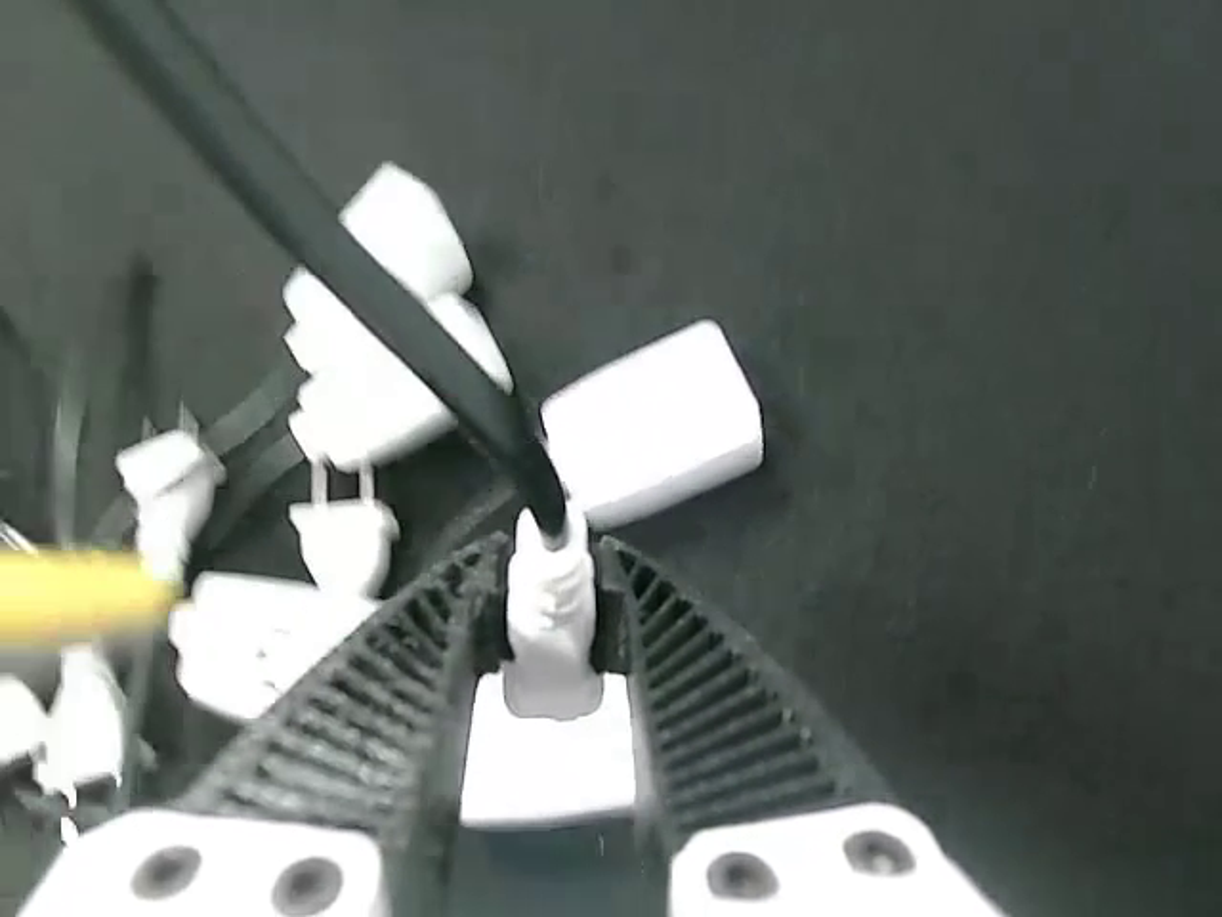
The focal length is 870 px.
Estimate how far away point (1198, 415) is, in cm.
19.6
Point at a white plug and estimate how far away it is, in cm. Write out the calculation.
Position in the image: (554, 682)
Edge pixels: (506, 617), (594, 610)
Apparent span = sqrt((594 - 506)^2 + (617 - 610)^2) = 88 px
Actual span ≈ 1.2 cm
Distance from the camera = focal length * actual span / apparent span = 870 * 1.2 / 88 = 11.9 cm
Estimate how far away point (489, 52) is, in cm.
29.6
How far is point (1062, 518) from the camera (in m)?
0.193
